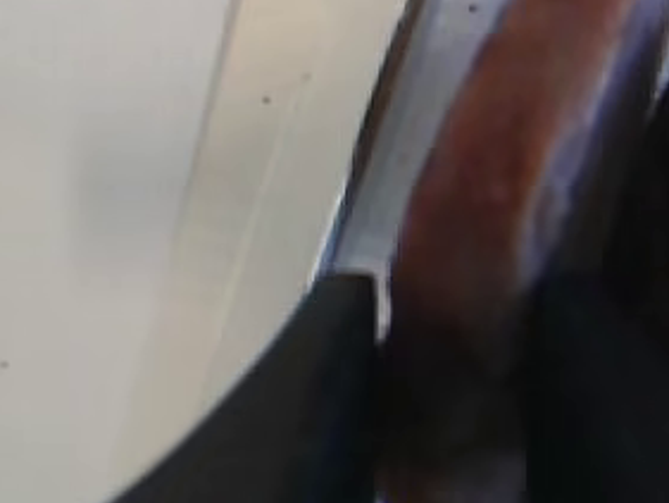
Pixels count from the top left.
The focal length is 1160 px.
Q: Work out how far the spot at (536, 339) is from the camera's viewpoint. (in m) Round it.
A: 0.11m
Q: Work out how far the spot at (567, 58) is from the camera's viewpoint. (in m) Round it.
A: 0.11m
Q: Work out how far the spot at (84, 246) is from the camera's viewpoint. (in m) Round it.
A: 0.20m
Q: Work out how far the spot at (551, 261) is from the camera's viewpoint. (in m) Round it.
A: 0.12m
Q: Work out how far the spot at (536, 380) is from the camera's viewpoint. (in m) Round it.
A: 0.11m
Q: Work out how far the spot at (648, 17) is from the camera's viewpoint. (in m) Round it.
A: 0.13m
